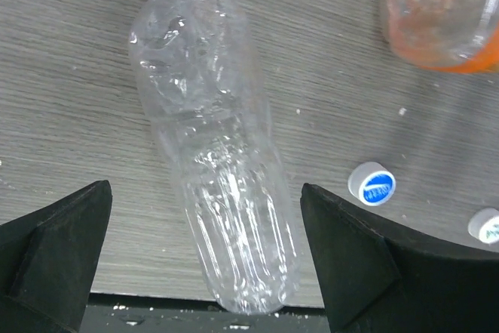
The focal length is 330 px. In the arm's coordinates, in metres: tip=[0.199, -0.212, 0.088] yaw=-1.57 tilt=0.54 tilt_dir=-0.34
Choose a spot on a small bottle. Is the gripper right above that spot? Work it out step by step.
Small bottle: at (240, 238)
Spot straight below the gripper: (183, 142)
Error right in the image ≈ 0.025 m
Error up in the image ≈ -0.041 m
Image right, in the arm's axes = (cos(yaw), sin(yaw)) = (cos(-1.57), sin(-1.57)) = (0.001, -1.000)
Image up, in the arm's axes = (-sin(yaw), cos(yaw)) = (1.000, 0.001)
Move = error right × image right + error up × image up = 0.025 × (0.001, -1.000) + (-0.041) × (1.000, 0.001) = (-0.041, -0.025) m
Goal = tip + move = (0.199, -0.212) + (-0.041, -0.025) = (0.158, -0.237) m
Distance to move = √((-0.041)² + (-0.025)²) = 0.048 m
Lined up (within 0.02 m)? 0.048 ≥ 0.02, so no
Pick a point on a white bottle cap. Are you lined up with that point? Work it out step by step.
White bottle cap: at (371, 180)
Spot straight below the gripper: (183, 142)
Error right in the image ≈ 0.134 m
Error up in the image ≈ -0.031 m
Image right, in the arm's axes = (cos(yaw), sin(yaw)) = (cos(-1.57), sin(-1.57)) = (0.001, -1.000)
Image up, in the arm's axes = (-sin(yaw), cos(yaw)) = (1.000, 0.001)
Move = error right × image right + error up × image up = 0.134 × (0.001, -1.000) + (-0.031) × (1.000, 0.001) = (-0.031, -0.134) m
Goal = tip + move = (0.199, -0.212) + (-0.031, -0.134) = (0.168, -0.346) m
Distance to move = √((-0.031)² + (-0.134)²) = 0.138 m
Lined up (within 0.02 m)? 0.138 ≥ 0.02, so no
